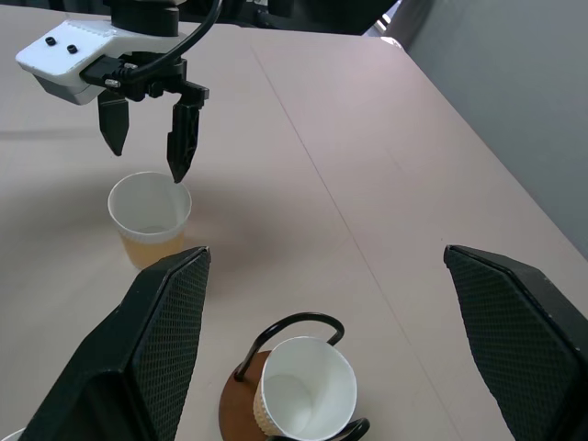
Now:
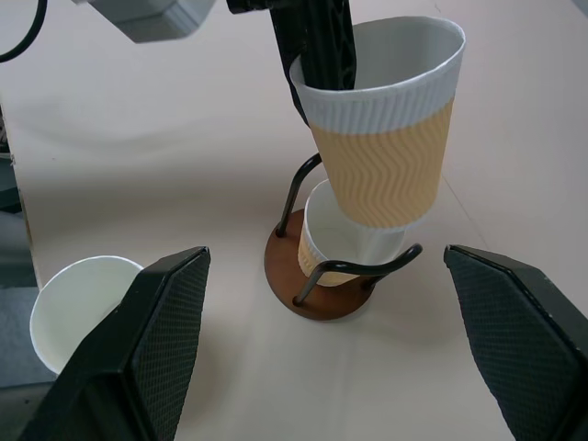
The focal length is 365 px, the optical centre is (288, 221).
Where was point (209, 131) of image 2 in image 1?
hidden
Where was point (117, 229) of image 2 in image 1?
hidden
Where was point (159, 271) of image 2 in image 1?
on the gripper
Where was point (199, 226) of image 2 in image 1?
hidden
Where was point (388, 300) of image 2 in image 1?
out of view
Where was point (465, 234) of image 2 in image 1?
[417, 381]
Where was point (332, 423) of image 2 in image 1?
out of view
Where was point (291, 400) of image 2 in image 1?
out of view
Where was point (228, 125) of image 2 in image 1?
hidden
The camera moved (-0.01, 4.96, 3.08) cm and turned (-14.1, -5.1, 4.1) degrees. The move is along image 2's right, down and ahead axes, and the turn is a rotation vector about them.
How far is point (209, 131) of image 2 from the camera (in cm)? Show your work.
Match in image 1: hidden, so can't triangulate
Depth ≈ 37.6 cm
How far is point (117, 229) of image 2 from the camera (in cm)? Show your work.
Match in image 1: hidden, so can't triangulate
Depth ≈ 32.6 cm
